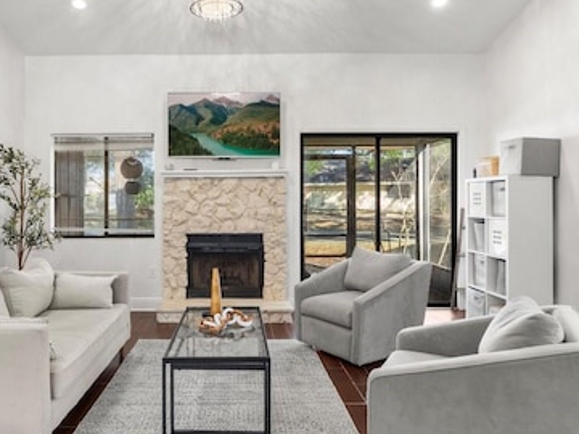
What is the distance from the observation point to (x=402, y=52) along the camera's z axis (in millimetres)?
6341

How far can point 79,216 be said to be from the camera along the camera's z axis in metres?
6.11

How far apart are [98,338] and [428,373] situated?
2.03 meters

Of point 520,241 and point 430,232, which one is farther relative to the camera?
point 430,232

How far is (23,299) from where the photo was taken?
3338mm

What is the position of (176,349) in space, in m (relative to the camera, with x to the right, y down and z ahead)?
(-0.65, 0.75, 2.86)

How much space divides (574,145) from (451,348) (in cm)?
280

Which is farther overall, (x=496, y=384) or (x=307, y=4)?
(x=307, y=4)

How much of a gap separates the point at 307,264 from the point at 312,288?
1986 millimetres

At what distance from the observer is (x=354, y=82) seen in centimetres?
633

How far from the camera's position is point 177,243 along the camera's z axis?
237 inches

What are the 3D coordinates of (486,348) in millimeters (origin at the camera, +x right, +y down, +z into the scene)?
(836, 564, 2339)

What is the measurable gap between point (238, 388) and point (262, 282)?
2689 millimetres

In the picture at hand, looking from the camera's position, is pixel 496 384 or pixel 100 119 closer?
pixel 496 384

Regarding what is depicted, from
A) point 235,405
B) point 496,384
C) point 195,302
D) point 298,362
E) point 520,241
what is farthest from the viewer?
point 195,302

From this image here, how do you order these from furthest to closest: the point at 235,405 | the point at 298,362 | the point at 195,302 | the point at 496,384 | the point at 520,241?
the point at 195,302, the point at 520,241, the point at 298,362, the point at 235,405, the point at 496,384

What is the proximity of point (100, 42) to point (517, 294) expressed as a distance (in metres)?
5.10

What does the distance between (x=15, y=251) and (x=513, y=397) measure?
5.30 meters

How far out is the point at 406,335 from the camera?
9.81 feet

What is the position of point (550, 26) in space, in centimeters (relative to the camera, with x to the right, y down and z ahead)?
(242, -179, 509)

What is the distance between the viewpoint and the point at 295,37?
5854 mm

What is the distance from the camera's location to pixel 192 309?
3782mm

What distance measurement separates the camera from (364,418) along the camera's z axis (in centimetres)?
307
